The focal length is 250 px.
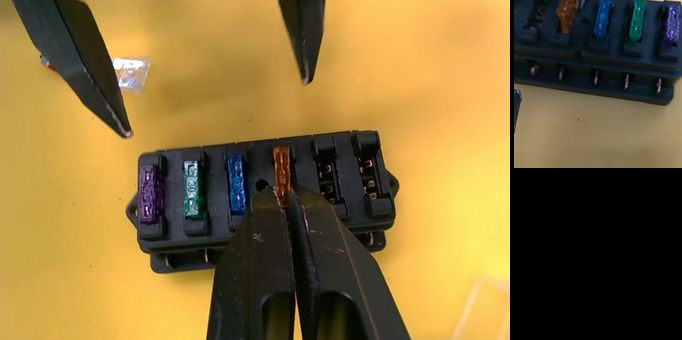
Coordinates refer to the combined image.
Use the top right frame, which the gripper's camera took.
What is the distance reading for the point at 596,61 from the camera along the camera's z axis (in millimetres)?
120

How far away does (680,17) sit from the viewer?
0.122 metres

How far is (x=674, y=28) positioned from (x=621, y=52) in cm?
2.7

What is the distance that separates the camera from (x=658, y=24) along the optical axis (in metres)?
0.124

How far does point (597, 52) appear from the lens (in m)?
0.117

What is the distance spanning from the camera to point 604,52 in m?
0.117

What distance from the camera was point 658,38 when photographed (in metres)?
0.122

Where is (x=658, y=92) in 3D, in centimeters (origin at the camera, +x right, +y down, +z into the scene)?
(3.0, 0.4, 12.8)

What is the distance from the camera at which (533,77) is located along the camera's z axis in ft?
0.437

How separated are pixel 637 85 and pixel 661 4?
4.3 centimetres

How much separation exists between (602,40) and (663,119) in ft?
0.166

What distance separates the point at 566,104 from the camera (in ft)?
0.441

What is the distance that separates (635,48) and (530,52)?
51mm

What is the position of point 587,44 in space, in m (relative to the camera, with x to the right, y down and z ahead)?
(-0.005, -0.019, 0.117)
